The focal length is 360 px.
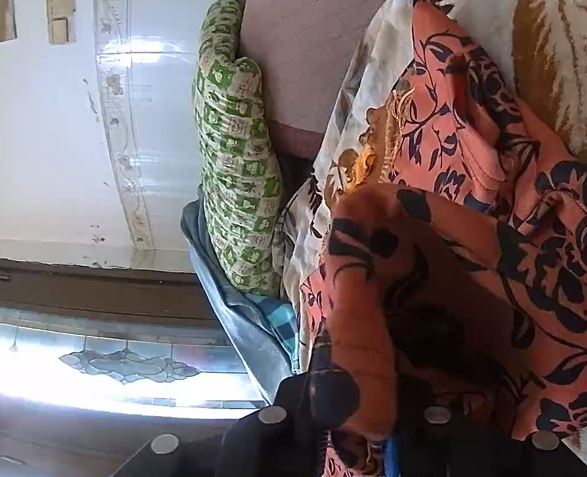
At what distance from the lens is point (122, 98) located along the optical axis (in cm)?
86.5

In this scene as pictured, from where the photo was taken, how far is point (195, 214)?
911 millimetres

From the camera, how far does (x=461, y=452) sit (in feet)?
0.19

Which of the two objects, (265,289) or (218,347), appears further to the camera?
(218,347)

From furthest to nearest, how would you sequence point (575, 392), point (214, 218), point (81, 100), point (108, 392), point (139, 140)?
point (108, 392), point (139, 140), point (81, 100), point (214, 218), point (575, 392)

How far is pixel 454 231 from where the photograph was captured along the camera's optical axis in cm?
10.1

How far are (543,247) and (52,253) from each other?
5.657 ft

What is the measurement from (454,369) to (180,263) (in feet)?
4.75

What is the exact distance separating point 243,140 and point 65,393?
1.21 meters

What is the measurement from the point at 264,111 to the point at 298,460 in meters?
0.59

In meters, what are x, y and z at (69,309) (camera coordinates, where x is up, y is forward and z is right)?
(-0.278, 1.255, -0.958)

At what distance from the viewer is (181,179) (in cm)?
114.3

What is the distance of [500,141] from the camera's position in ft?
0.53

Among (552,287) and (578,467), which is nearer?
(578,467)

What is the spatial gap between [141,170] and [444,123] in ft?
3.52

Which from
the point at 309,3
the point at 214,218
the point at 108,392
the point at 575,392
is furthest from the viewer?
the point at 108,392

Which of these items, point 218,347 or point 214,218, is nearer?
point 214,218

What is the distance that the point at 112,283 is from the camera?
1365mm

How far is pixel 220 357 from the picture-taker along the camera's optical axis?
1297mm

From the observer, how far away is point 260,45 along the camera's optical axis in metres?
0.52

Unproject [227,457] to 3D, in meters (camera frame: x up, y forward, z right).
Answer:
(-0.045, 0.063, -0.015)

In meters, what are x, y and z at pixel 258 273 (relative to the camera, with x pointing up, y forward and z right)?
(-0.073, 0.752, -0.076)

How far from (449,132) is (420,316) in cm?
16.3
